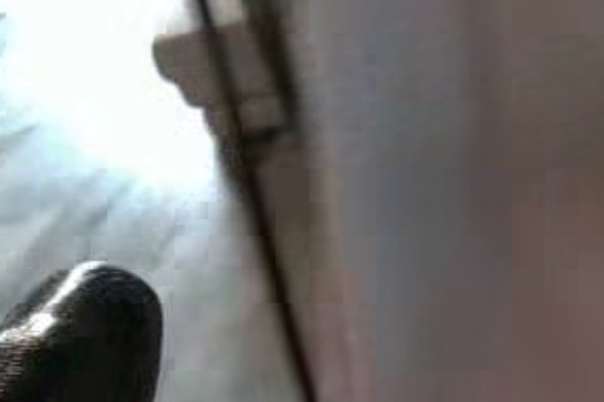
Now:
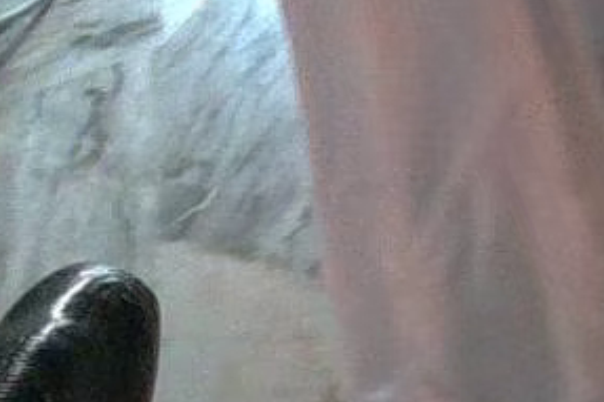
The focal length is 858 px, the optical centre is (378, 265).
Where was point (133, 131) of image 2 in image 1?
out of view
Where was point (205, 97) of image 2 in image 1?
hidden
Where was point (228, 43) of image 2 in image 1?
hidden
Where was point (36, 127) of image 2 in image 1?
out of view
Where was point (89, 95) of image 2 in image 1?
out of view
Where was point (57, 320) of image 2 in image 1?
on the gripper
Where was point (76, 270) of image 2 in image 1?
on the gripper
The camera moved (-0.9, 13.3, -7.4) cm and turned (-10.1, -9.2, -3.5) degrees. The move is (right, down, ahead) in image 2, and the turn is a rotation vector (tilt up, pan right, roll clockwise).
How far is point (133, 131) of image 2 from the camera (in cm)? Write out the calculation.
Match in image 1: out of view, so can't triangulate
Estimated depth ~ 120.4 cm
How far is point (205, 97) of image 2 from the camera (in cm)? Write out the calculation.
Match in image 1: hidden, so can't triangulate
Estimated depth ~ 120.4 cm
